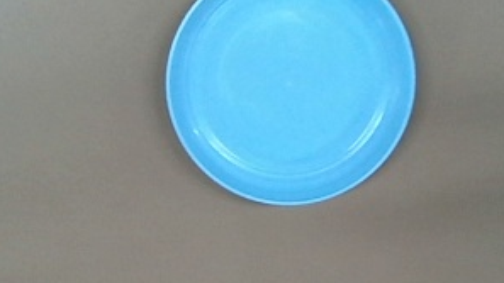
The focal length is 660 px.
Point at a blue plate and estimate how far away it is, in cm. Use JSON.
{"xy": [291, 61], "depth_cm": 53.0}
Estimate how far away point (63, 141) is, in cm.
56.1
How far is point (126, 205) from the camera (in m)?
0.576
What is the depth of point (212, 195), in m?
0.570
